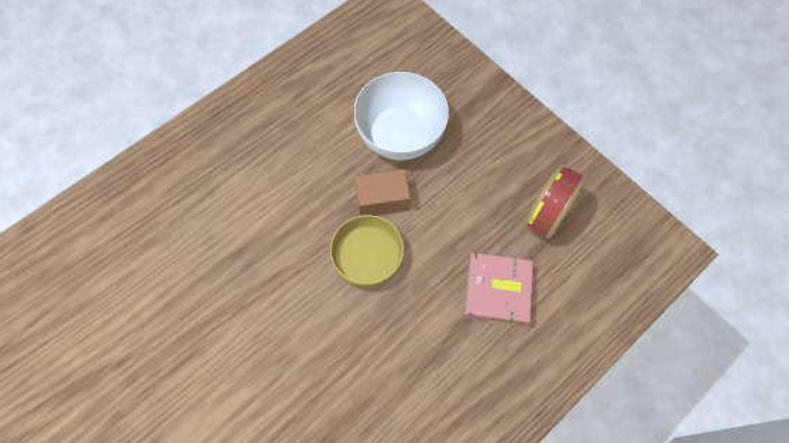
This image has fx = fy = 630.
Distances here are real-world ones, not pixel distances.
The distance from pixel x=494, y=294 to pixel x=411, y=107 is 27.3 cm.
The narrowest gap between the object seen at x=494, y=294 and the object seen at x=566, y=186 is 3.1 cm.
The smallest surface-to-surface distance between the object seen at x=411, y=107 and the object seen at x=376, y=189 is 1.4 cm.
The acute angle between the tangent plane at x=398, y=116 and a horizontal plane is 0 degrees.
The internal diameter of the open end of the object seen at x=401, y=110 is 11.4 cm.
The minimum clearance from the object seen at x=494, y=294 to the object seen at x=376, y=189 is 9.4 cm.
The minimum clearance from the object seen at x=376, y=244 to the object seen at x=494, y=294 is 7.8 cm.
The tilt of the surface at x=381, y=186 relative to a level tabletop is 0 degrees.
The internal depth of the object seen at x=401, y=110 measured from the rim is 5.0 cm.
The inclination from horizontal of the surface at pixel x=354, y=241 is 0 degrees.
